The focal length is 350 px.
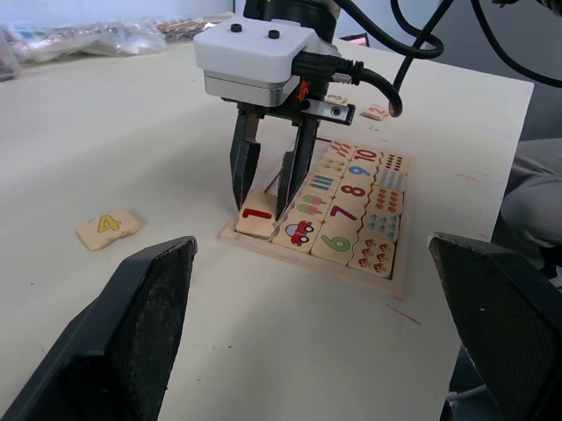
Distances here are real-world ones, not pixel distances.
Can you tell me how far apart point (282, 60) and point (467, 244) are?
106mm

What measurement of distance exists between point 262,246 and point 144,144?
0.637ft

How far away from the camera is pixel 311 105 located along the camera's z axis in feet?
0.706

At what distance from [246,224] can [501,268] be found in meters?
0.201

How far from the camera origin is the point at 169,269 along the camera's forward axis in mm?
82

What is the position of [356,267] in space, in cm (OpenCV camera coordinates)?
(5.0, 4.1, 23.5)

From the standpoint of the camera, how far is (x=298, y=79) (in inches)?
7.16

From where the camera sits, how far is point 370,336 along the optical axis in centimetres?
19.6

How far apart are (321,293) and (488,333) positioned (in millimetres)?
148

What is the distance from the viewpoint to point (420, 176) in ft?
1.136

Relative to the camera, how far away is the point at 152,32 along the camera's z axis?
0.639 metres

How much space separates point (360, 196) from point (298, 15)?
153mm

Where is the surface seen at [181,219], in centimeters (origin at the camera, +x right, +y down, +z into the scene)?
(-7.7, 0.9, 26.4)

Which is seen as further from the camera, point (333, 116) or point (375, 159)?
point (375, 159)

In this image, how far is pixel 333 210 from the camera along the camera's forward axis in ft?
0.925

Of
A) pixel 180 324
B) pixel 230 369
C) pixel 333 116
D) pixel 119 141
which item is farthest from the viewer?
pixel 119 141

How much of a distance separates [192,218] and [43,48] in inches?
18.46

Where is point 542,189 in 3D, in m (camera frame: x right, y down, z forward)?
(0.660, -0.046, 0.867)

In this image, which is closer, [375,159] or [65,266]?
[65,266]

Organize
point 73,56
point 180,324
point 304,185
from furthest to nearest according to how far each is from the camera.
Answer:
point 73,56, point 304,185, point 180,324

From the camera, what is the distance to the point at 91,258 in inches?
8.93

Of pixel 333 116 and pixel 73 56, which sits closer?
pixel 333 116

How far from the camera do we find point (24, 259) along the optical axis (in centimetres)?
22.2
